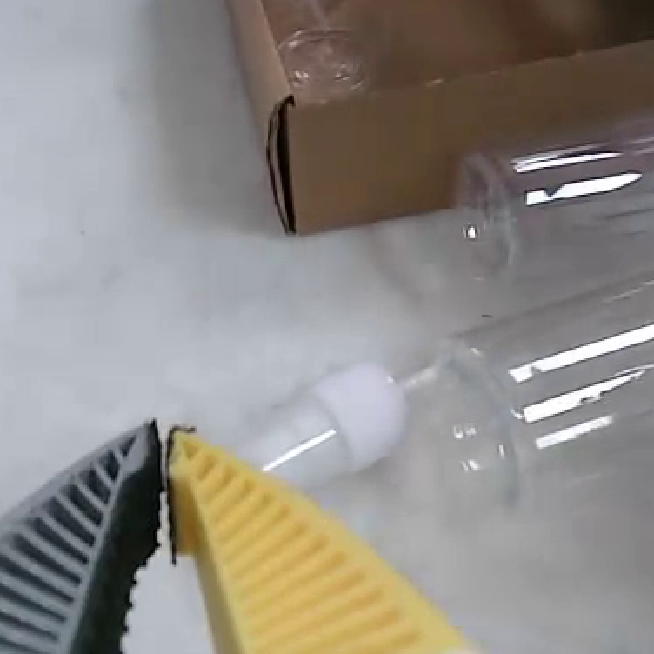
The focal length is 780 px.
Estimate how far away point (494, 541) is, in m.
0.212
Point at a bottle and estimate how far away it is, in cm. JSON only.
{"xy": [541, 400], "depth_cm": 23.2}
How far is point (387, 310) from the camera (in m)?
0.254
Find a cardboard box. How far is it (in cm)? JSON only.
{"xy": [646, 13], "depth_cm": 33.8}
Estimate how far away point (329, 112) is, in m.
0.235
